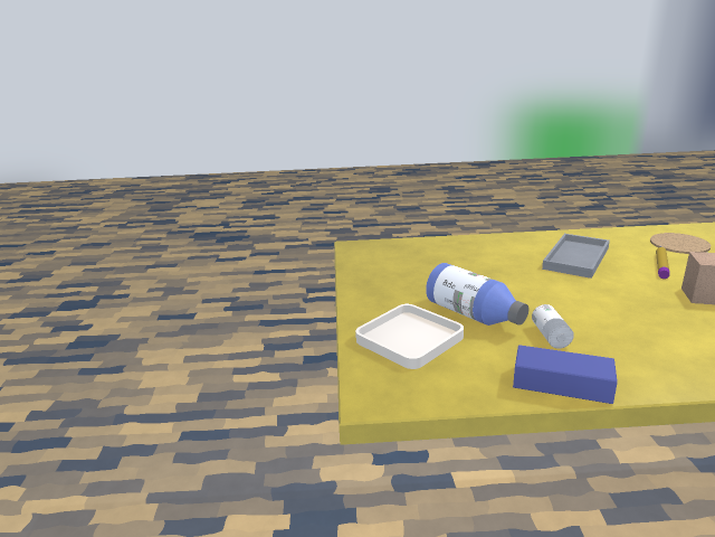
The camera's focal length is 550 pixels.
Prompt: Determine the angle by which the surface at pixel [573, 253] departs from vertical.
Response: 90°.

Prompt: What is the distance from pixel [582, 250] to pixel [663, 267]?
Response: 5.6 in.

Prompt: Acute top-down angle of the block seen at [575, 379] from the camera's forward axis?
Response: 70°.

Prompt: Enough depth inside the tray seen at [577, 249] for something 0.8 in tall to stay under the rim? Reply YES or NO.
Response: NO.

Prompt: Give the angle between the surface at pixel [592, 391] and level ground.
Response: 90°.

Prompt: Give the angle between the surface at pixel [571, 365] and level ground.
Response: 0°.

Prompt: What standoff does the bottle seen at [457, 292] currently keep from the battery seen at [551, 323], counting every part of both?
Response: 0.5 in.

